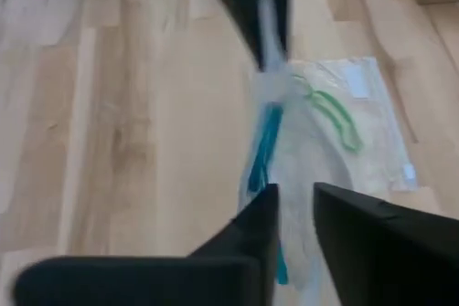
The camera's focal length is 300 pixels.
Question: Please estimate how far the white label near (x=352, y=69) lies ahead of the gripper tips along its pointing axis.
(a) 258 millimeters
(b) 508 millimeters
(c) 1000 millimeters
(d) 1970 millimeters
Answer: (a)

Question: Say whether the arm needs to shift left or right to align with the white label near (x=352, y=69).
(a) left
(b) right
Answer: (b)

